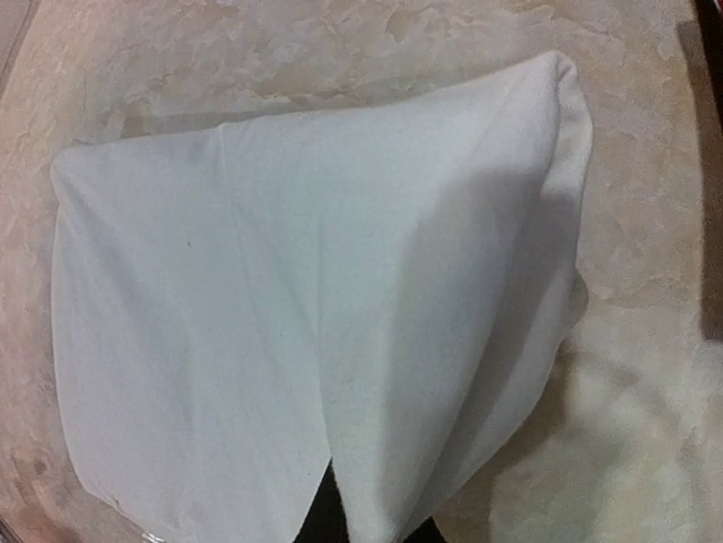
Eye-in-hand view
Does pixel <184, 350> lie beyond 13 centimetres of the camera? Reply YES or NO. YES.
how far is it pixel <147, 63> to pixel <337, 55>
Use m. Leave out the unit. 0.14
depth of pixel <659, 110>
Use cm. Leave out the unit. 14
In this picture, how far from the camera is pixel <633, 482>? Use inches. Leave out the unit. 5
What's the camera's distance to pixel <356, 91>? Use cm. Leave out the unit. 17
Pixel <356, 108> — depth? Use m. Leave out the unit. 0.17
